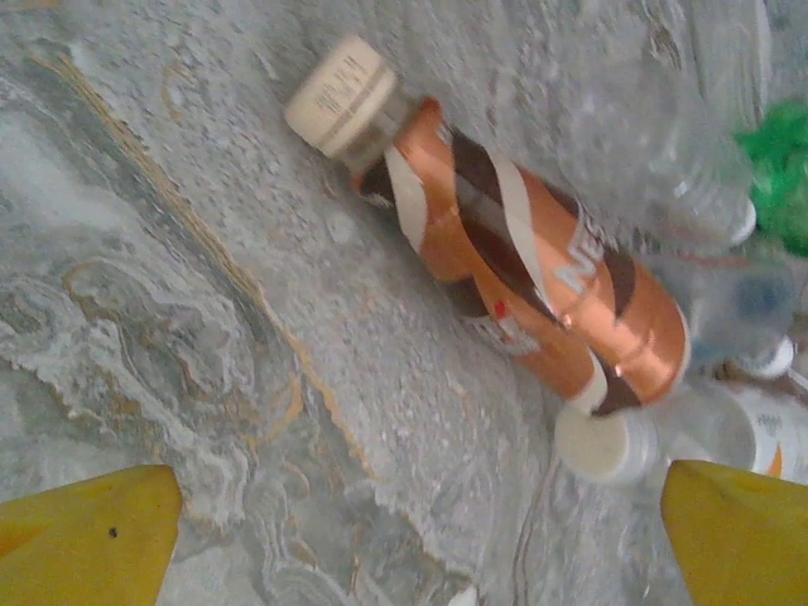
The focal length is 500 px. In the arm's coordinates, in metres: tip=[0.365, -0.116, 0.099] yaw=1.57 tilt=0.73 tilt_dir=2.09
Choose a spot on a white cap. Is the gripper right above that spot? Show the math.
White cap: at (594, 445)
Where the gripper would land: (259, 391)
Error right in the image ≈ 0.130 m
Error up in the image ≈ -0.038 m
Image right, in the arm's axes = (cos(yaw), sin(yaw)) = (cos(1.57), sin(1.57)) = (0.001, 1.000)
Image up, in the arm's axes = (-sin(yaw), cos(yaw)) = (-1.000, 0.001)
Move = error right * image right + error up * image up = 0.130 * (0.001, 1.000) + (-0.038) * (-1.000, 0.001) = (0.038, 0.130) m
Goal = tip + move = (0.365, -0.116) + (0.038, 0.130) = (0.403, 0.014) m
Length of the move = sqrt(0.038^2 + 0.130^2) = 0.135 m
Lined up (within 0.02 m)? 0.135 >= 0.02, so no
